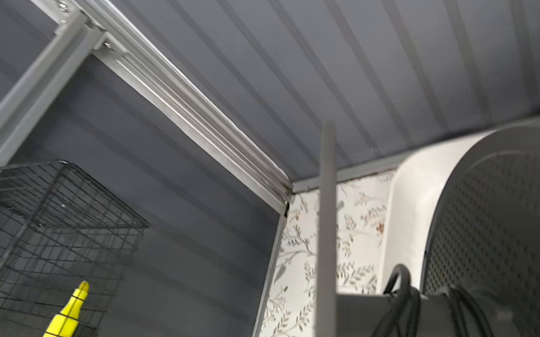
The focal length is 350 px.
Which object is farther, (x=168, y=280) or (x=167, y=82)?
(x=167, y=82)

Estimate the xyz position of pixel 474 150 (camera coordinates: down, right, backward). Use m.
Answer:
(-0.007, 0.081, -0.131)

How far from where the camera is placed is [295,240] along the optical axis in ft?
1.862

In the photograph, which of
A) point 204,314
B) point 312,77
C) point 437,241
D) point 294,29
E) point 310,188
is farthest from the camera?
point 310,188

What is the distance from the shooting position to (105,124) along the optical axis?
1.608 ft

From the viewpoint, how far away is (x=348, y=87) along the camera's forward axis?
1.593 ft

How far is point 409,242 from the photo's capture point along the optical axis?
40.8cm

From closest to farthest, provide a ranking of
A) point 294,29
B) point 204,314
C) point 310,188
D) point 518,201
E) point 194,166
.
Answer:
point 518,201 → point 294,29 → point 204,314 → point 194,166 → point 310,188

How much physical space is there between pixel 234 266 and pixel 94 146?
0.849 feet

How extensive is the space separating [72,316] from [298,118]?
386 mm

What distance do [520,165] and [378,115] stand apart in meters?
0.420

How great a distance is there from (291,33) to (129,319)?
1.263 ft

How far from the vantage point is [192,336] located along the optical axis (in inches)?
19.76

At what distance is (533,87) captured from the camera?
402mm

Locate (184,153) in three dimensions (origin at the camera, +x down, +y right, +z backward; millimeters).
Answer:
(-18, -126, -569)

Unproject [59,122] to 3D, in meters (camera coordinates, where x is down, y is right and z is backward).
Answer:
(-0.045, -0.235, -0.452)

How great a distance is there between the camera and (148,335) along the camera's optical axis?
1.511ft

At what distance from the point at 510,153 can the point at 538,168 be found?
0.015 metres

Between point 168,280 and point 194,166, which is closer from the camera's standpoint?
point 168,280

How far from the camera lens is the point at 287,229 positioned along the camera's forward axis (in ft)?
1.941

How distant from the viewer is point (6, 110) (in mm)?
397

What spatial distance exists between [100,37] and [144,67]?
0.058 metres

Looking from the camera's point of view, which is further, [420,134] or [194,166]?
[194,166]
